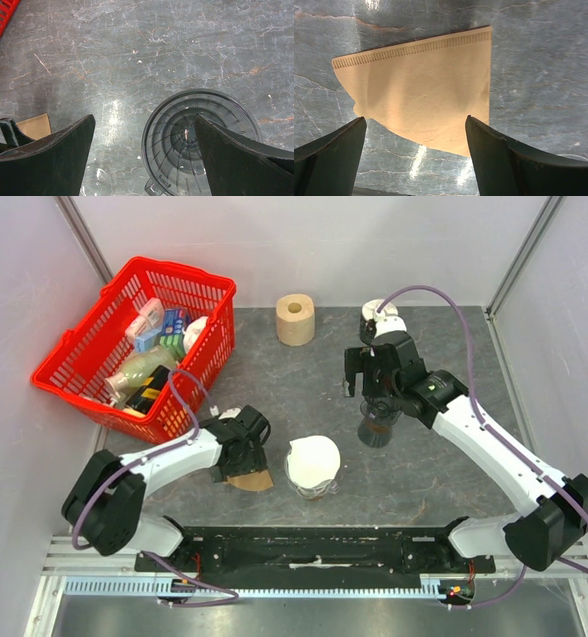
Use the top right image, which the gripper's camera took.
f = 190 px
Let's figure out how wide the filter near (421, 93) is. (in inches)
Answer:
Best guess: 4.4 in.
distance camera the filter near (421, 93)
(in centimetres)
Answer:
15.1 cm from the camera.
